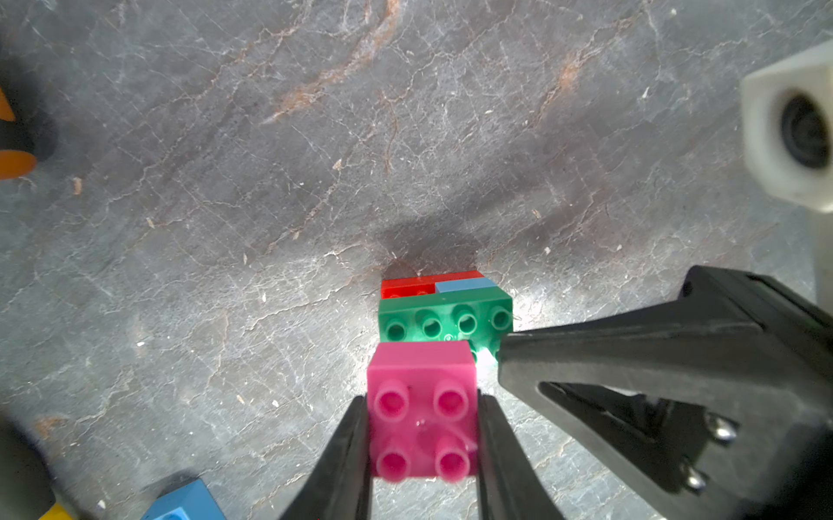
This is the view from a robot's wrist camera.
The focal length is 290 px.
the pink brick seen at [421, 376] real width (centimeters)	3
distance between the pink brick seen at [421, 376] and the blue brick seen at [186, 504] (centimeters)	20
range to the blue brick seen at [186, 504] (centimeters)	18
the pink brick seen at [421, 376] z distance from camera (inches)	3
